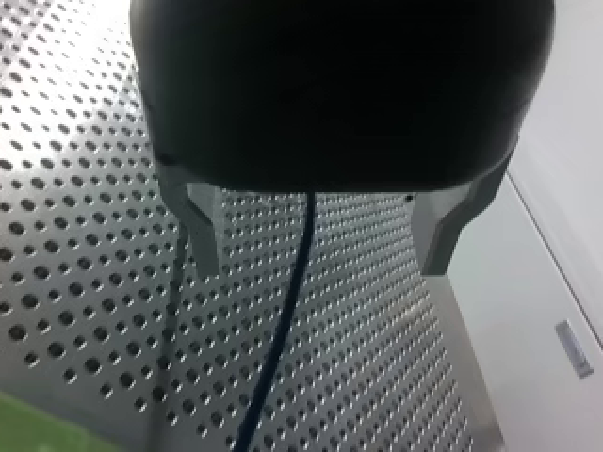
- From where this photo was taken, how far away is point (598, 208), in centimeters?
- It's about 121.5 centimetres away.
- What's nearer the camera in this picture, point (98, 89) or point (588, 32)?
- Going with point (98, 89).
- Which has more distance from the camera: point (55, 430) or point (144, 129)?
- I'd go with point (144, 129).
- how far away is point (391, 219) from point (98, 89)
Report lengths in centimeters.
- That's roughly 40.6 centimetres.
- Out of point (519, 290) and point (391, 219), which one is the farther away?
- Point (519, 290) lies farther out.
